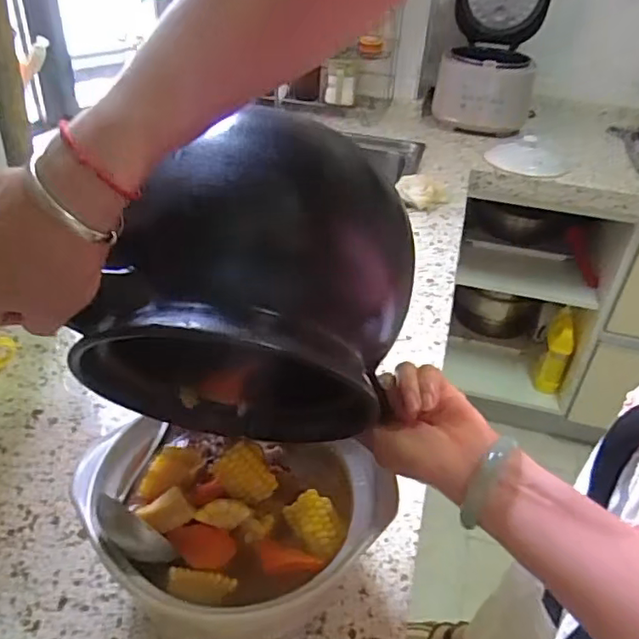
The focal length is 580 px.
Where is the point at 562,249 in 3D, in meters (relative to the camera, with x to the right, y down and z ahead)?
(0.679, -0.195, 1.604)

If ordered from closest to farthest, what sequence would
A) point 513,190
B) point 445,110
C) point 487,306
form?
1. point 513,190
2. point 445,110
3. point 487,306

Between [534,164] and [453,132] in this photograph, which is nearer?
[534,164]

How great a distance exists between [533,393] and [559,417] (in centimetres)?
9.7

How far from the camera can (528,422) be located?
5.467 feet

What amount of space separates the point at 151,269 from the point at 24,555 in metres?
0.307

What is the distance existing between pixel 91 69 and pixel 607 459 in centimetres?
122.3

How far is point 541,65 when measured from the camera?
1.572 metres

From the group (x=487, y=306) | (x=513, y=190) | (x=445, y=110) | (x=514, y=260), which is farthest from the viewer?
(x=487, y=306)

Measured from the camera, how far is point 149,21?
4.356 ft

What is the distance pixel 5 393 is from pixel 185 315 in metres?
0.422

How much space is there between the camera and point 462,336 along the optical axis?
1.820 meters

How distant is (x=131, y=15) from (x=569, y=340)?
4.411 feet

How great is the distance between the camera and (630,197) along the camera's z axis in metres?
1.216

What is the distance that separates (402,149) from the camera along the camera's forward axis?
1368mm

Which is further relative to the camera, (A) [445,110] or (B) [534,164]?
(A) [445,110]

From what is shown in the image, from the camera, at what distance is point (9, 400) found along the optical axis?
613 millimetres

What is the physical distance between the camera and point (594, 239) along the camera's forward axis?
1605 millimetres

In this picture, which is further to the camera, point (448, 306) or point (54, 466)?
point (448, 306)

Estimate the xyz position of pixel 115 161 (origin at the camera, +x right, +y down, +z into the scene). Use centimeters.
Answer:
(-9.0, -7.0, 25.3)

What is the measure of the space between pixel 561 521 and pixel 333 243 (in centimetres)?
21.9

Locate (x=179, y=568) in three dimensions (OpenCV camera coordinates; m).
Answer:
(-0.095, 0.170, 0.392)

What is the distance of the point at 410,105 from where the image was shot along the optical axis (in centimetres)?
157.4
